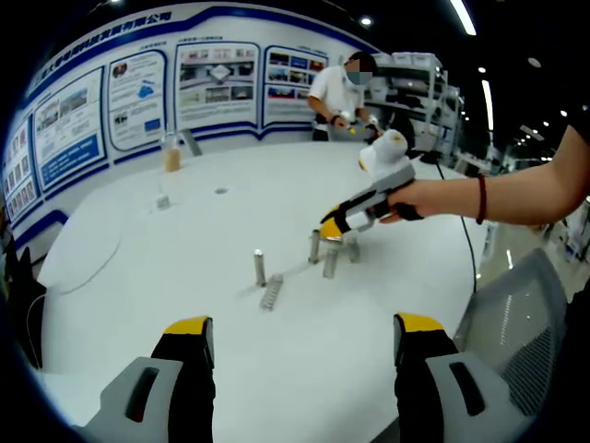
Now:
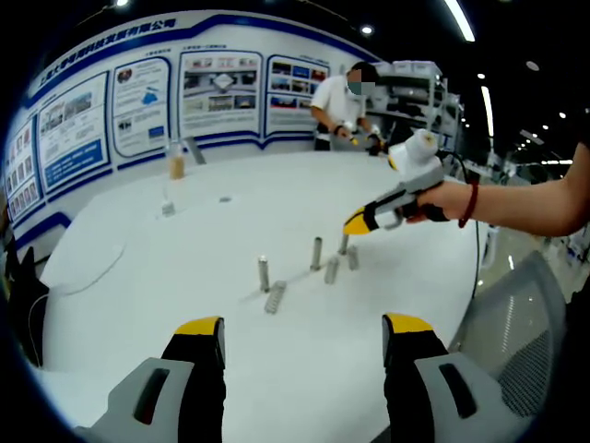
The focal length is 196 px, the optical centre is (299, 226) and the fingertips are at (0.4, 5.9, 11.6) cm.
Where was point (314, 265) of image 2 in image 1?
[313, 257]
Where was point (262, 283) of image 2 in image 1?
[258, 278]
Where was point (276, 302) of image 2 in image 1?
[273, 297]
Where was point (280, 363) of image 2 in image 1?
[278, 360]
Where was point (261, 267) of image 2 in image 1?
[256, 261]
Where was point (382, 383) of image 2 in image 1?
[392, 382]
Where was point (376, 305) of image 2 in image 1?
[378, 300]
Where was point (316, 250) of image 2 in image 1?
[314, 242]
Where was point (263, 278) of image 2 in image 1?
[259, 272]
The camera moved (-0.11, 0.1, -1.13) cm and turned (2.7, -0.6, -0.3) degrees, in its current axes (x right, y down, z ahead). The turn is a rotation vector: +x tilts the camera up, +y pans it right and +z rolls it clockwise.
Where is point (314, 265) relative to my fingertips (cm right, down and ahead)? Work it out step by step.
In image 1: (313, 257)
Lens distortion: small
Corrected for the turn = (313, 257) rotated by (-2.7, 0.6, 0.3) degrees = (315, 267)
Shift in y = 267 − 265 = 2 px, too small to triangulate
Depth by eye ≈ 30.8 cm
Right of the camera ≈ 2.4 cm
Down from the camera ≈ 6.3 cm
Offset = (right, down, depth) − fingertips = (2.4, 6.3, 30.8) − (0.4, 5.9, 11.6) = (2.0, 0.4, 19.2) cm
If I closed now, would that point be between the fingertips? no
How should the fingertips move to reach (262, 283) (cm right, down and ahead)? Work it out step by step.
In image 1: (258, 278)
Lens distortion: small
Corrected for the turn = (258, 278) rotated by (-2.7, 0.6, 0.3) degrees = (259, 288)
Shift in y = 288 − 283 = 5 px, too small to triangulate
Depth by eye ≈ 26.0 cm
Right of the camera ≈ -5.2 cm
Down from the camera ≈ 8.0 cm
Offset = (right, down, depth) − fingertips = (-5.2, 8.0, 26.0) − (0.4, 5.9, 11.6) = (-5.6, 2.1, 14.4) cm
If I closed now, would that point be between the fingertips? no
